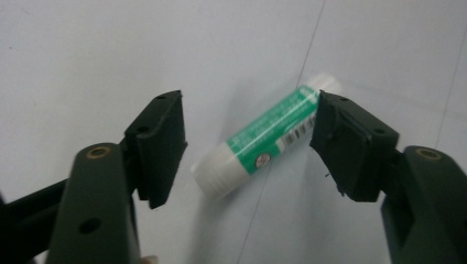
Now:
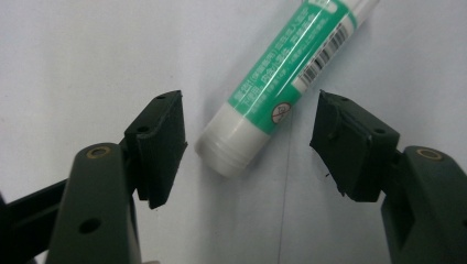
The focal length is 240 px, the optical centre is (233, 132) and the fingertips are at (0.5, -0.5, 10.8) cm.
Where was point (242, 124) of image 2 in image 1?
[232, 160]
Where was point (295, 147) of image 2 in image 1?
[269, 185]
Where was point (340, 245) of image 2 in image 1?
out of view
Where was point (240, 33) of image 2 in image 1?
[248, 96]
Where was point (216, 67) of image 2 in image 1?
[223, 114]
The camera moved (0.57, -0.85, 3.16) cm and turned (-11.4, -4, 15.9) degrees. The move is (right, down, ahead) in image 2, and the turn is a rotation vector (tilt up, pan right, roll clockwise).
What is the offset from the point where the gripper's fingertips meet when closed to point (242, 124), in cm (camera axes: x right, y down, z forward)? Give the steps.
In image 1: (232, 160)
Lens distortion: small
With the camera's turn undone = (232, 160) rotated by (11.4, 4, -15.9) degrees = (250, 110)
Disparity in y = 110 - 124 = -14 px
Pixels from centre = 110 - 132 = -22 px
Depth = (focal length × move down - pixels from centre × move ahead) / disparity = (240 × (-0.85) - (-22) × 3.16) / (-14) = (-204 - (-69.52)) / (-14) = -134.48 / (-14) = 9.6 cm
Right of the camera = (x - centre x) × depth / focal length = (242 - 233) × 9.6 / 240 = 0.4 cm
Down from the camera = (y - centre y) × depth / focal length = (124 - 132) × 9.6 / 240 = -0.3 cm
From the fingertips = (right, down, depth) - fingertips = (0.4, -0.3, 9.6) - (0.5, -0.5, 10.8) = (-0.1, 0.2, -1.2) cm
Between the fingers? yes
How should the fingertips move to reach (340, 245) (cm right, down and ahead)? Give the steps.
In image 1: out of view, so can't triangulate
Estimated depth ≈ 11.9 cm
Right of the camera = (x - centre x) × depth / focal length = (340 - 233) × 11.9 / 240 = 5.3 cm
Down from the camera = (y - centre y) × depth / focal length = (245 - 132) × 11.9 / 240 = 5.6 cm
From the fingertips = (right, down, depth) - fingertips = (5.3, 5.6, 11.9) - (0.5, -0.5, 10.8) = (4.8, 6.1, 1.1) cm
Between the fingers? no
